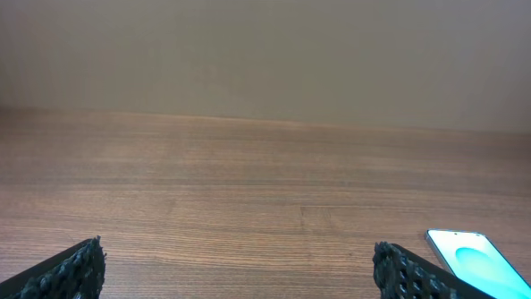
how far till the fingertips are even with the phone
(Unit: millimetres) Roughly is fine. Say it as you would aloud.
One hundred sixty-three millimetres

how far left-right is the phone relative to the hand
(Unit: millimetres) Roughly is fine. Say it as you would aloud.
Right: two hundred forty-eight millimetres

